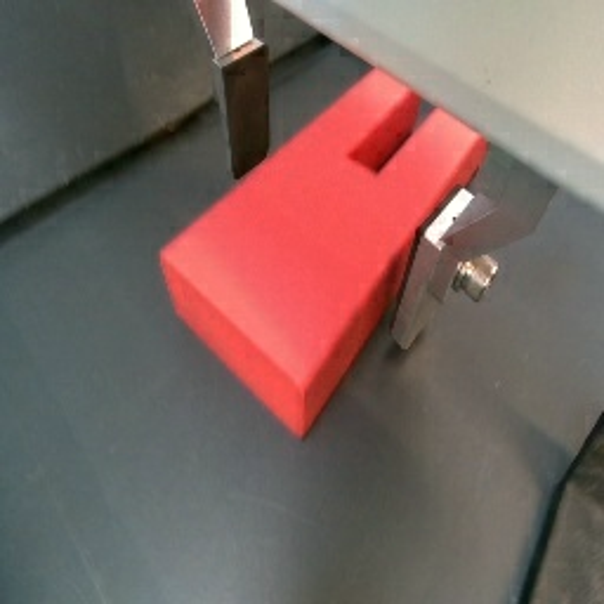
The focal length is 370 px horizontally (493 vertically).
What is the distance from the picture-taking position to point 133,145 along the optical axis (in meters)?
0.19

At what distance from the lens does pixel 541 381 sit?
5.01 inches

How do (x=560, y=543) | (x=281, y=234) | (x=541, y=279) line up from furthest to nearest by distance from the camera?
(x=541, y=279)
(x=281, y=234)
(x=560, y=543)

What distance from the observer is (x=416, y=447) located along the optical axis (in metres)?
0.12

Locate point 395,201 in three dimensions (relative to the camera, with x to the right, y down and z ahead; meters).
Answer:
(0.037, -0.029, 0.138)

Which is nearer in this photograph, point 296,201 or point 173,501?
point 173,501

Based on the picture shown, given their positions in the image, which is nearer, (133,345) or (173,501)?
(173,501)

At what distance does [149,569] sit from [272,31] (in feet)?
0.75

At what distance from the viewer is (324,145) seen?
0.16 m

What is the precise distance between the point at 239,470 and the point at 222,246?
0.06 meters

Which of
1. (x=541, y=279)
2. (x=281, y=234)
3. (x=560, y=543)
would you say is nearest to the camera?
(x=560, y=543)

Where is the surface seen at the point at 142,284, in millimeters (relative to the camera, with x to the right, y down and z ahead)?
(-62, -6, 150)

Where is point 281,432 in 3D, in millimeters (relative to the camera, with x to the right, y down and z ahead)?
(-4, 31, 118)

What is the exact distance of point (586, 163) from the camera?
5.6 cm

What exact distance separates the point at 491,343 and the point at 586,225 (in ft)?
0.26

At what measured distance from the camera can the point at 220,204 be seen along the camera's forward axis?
5.39 inches

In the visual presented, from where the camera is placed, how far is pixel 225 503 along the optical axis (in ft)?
0.35

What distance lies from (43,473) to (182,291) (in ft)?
0.19

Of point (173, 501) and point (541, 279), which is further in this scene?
point (541, 279)

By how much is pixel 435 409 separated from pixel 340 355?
0.118 ft

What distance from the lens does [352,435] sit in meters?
0.12

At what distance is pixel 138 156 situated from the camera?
19.6cm
